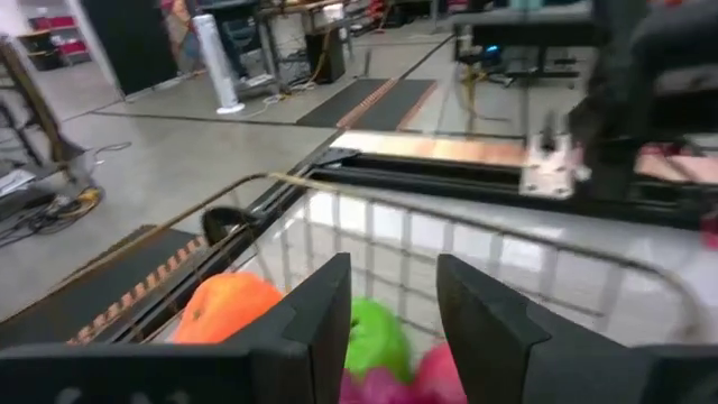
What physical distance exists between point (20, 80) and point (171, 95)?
2074mm

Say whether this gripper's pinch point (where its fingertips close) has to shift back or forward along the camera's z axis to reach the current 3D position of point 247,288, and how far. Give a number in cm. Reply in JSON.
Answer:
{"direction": "forward", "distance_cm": 12.4}

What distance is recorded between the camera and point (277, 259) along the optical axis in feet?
1.252

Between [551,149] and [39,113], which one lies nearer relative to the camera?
[551,149]

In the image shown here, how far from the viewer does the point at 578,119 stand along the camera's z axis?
379 mm

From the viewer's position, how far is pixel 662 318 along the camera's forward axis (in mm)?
273

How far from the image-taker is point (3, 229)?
2.229 meters

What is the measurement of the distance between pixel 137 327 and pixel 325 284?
314mm

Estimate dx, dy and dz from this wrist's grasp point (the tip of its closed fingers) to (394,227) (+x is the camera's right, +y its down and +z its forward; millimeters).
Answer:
(26, 6, 296)

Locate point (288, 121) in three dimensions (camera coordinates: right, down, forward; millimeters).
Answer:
(-655, -745, 3246)

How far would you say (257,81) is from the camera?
4061 millimetres

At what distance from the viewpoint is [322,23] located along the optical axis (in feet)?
13.462

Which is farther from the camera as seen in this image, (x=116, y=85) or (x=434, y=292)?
(x=116, y=85)

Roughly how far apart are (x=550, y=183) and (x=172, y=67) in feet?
18.365

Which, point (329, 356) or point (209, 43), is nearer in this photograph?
point (329, 356)

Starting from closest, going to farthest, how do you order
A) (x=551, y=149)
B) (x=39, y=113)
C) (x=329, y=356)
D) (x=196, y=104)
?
(x=329, y=356) < (x=551, y=149) < (x=39, y=113) < (x=196, y=104)

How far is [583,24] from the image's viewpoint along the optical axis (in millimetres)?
703

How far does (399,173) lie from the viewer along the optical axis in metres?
0.499

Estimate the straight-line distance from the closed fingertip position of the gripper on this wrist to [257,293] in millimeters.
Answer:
153

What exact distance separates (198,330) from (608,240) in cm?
36.6

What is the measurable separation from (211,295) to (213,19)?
391.5cm

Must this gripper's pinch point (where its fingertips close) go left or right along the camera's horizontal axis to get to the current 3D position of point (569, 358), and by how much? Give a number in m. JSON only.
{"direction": "right", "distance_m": 0.018}

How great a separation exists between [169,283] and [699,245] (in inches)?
19.84

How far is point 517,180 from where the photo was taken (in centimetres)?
44.9

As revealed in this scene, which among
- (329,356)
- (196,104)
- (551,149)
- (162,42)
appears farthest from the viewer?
(162,42)

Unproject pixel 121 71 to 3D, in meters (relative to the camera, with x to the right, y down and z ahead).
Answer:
(-2.986, -1.662, 4.463)

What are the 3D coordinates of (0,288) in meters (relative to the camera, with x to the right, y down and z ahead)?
(-1.782, 0.413, 1.776)
